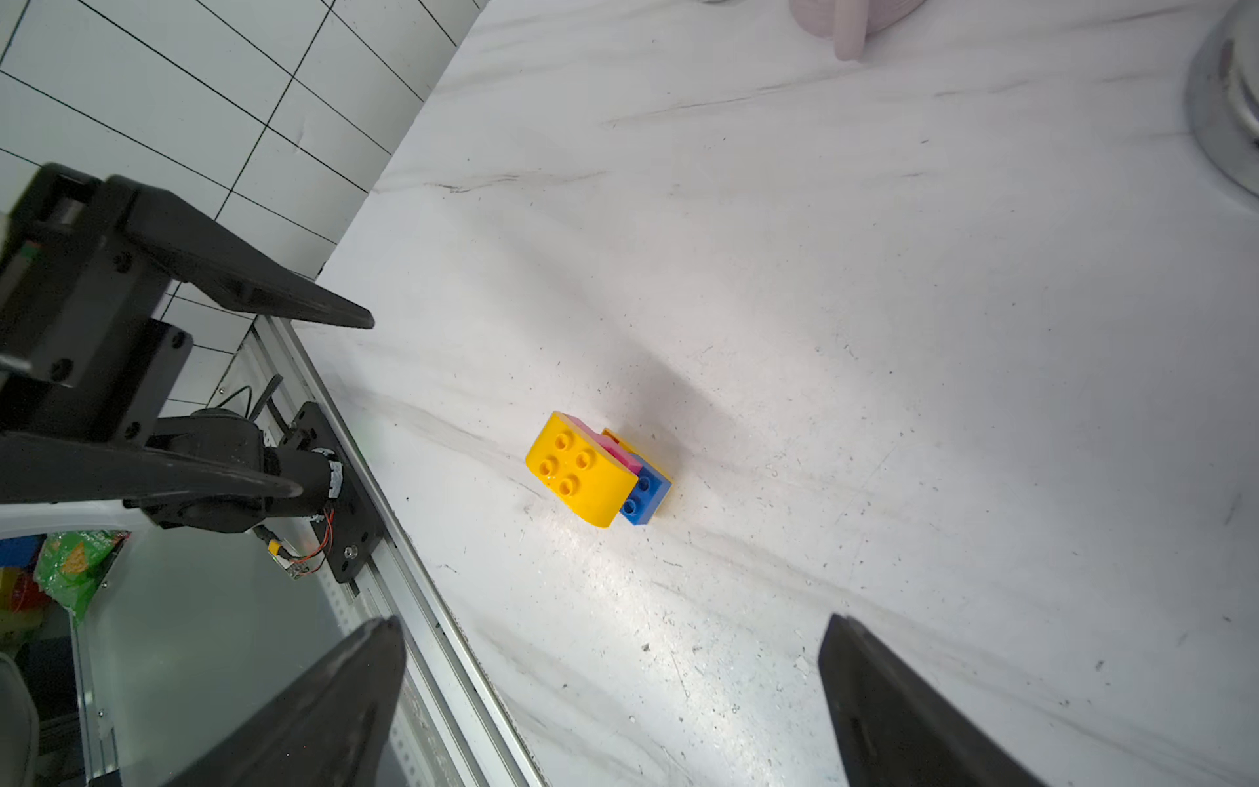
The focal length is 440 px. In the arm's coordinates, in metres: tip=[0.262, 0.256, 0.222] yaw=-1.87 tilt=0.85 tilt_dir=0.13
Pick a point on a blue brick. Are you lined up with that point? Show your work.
Blue brick: at (653, 487)
Spot straight below the gripper: (755, 572)
Offset right in the image ≈ -0.054 m
Offset up in the image ≈ 0.047 m
Image right, in the arm's axes = (cos(yaw), sin(yaw)) = (cos(-1.87), sin(-1.87)) = (-0.295, -0.956)
Image up, in the arm's axes = (-sin(yaw), cos(yaw)) = (0.956, -0.295)
Move = offset right × image right + offset up × image up = -0.054 × (-0.295, -0.956) + 0.047 × (0.956, -0.295) = (0.061, 0.038) m
Goal = tip + move = (0.262, 0.256) + (0.061, 0.038) = (0.323, 0.294) m
Distance to move = √(0.061² + 0.038²) = 0.072 m
Lined up (within 0.02 m)? 0.072 ≥ 0.02, so no
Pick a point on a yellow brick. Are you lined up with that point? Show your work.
Yellow brick: at (570, 463)
Spot straight below the gripper: (755, 572)
Offset right in the image ≈ -0.079 m
Offset up in the image ≈ 0.055 m
Image right, in the arm's axes = (cos(yaw), sin(yaw)) = (cos(-1.87), sin(-1.87)) = (-0.295, -0.956)
Image up, in the arm's axes = (-sin(yaw), cos(yaw)) = (0.956, -0.295)
Move = offset right × image right + offset up × image up = -0.079 × (-0.295, -0.956) + 0.055 × (0.956, -0.295) = (0.076, 0.059) m
Goal = tip + move = (0.262, 0.256) + (0.076, 0.059) = (0.338, 0.315) m
Distance to move = √(0.076² + 0.059²) = 0.096 m
Lined up (within 0.02 m)? 0.096 ≥ 0.02, so no
